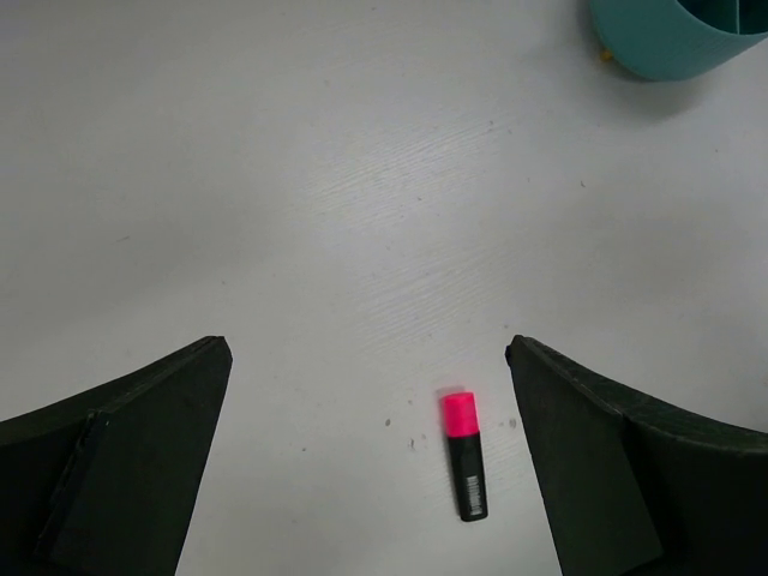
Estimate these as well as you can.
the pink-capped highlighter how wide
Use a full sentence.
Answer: The pink-capped highlighter has a width of 2.5 centimetres.
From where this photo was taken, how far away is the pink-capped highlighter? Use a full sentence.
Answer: From where the picture was taken, the pink-capped highlighter is about 38.0 centimetres away.
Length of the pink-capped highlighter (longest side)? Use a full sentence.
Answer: Lengthwise, the pink-capped highlighter comes in at around 10.6 centimetres.
